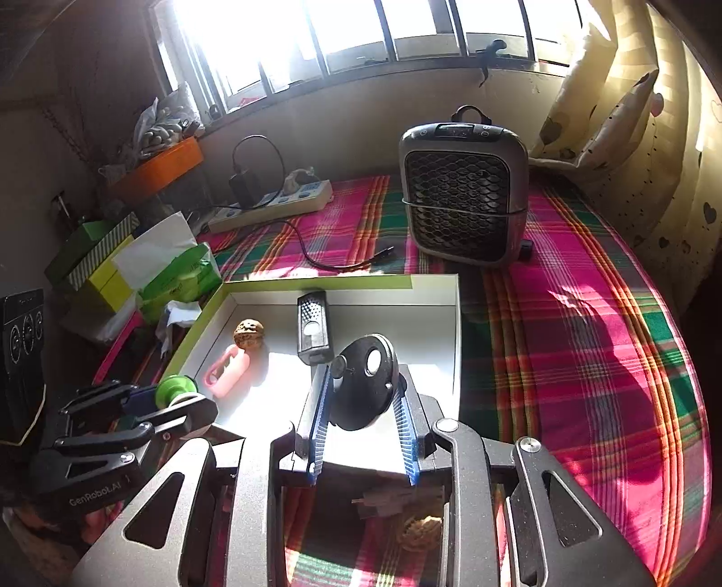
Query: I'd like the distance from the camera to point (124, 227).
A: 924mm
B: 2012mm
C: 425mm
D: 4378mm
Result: C
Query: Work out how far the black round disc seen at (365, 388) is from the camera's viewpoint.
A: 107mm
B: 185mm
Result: A
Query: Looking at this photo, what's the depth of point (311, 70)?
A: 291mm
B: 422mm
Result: B
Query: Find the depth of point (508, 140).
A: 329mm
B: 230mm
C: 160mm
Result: C
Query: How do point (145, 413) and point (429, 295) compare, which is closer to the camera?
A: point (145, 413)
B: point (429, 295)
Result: A
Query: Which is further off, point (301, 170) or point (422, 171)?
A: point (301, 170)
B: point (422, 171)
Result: A
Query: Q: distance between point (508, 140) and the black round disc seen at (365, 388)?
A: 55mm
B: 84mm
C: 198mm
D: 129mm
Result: C
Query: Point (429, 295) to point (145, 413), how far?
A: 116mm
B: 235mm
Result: B
